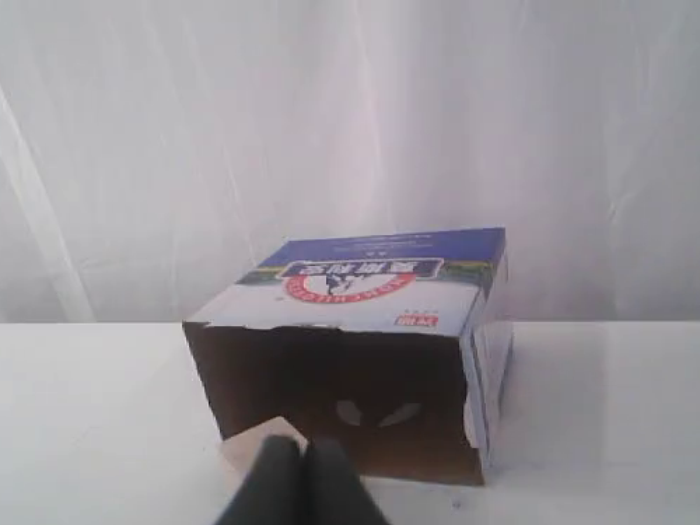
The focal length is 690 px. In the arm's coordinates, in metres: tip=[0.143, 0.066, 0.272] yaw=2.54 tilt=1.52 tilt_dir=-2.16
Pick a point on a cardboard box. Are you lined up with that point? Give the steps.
Cardboard box: pixel (374, 339)
Where the gripper would land if lowered straight down: below the image
Gap right in the image ≈ 0.021 m
Gap up in the image ≈ 0.363 m
Image right, in the arm's axes = (cos(yaw), sin(yaw)) = (cos(2.54), sin(2.54)) = (-0.824, 0.566)
Image up, in the arm's axes = (-sin(yaw), cos(yaw)) = (-0.566, -0.824)
Move = gap right × image right + gap up × image up = 0.021 × (-0.824, 0.566) + 0.363 × (-0.566, -0.824) = (-0.223, -0.287) m
New position = tip + move = (0.143, 0.066) + (-0.223, -0.287) = (-0.080, -0.221) m
Length of the move = √((-0.223)² + (-0.287)²) = 0.363 m
Lined up (within 0.02 m)? 0.363 ≥ 0.02, so no
